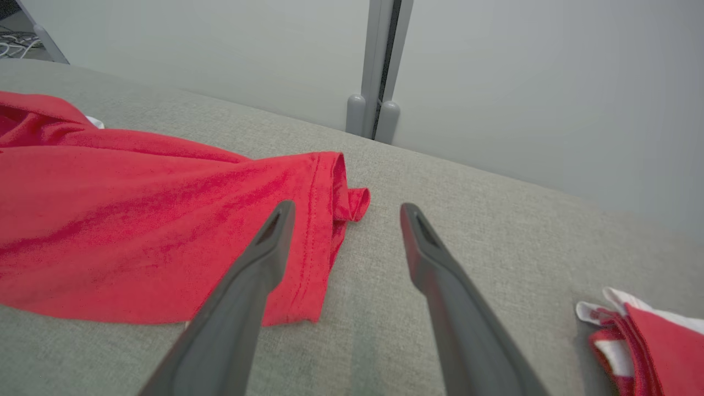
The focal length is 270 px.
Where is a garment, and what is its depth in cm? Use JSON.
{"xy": [137, 219], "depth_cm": 17.5}
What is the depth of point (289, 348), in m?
0.15
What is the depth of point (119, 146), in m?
0.20
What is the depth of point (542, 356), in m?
0.16
